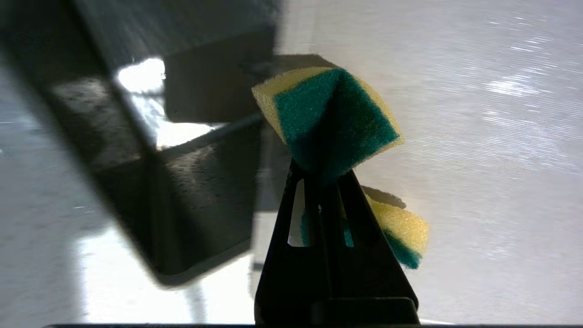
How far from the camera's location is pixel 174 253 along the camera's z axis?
0.769 ft
